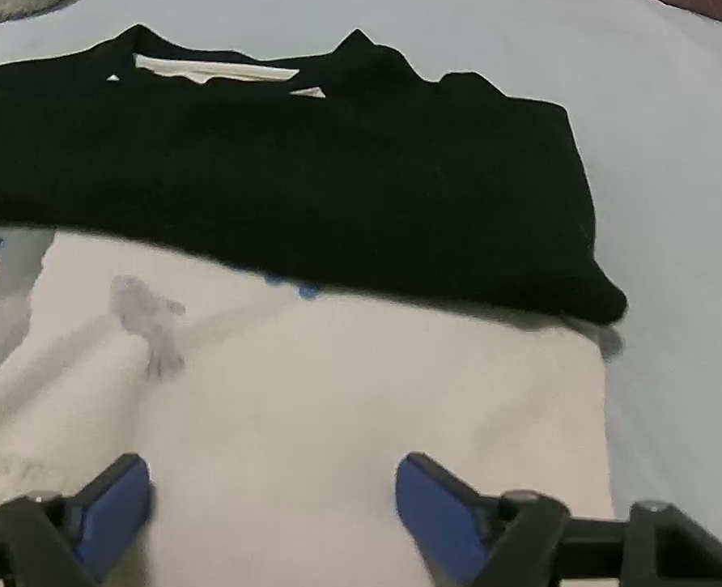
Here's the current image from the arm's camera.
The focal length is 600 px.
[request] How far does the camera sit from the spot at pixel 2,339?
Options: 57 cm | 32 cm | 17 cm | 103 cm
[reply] 17 cm
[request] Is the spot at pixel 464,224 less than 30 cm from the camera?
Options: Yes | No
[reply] Yes
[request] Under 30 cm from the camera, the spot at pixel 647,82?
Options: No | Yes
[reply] No
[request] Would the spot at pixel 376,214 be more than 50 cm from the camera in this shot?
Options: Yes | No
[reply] No
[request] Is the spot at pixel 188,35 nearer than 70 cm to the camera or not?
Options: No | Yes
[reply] Yes
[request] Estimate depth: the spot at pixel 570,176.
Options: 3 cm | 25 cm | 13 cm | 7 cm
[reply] 25 cm
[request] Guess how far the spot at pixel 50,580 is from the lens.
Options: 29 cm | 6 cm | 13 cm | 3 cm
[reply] 6 cm
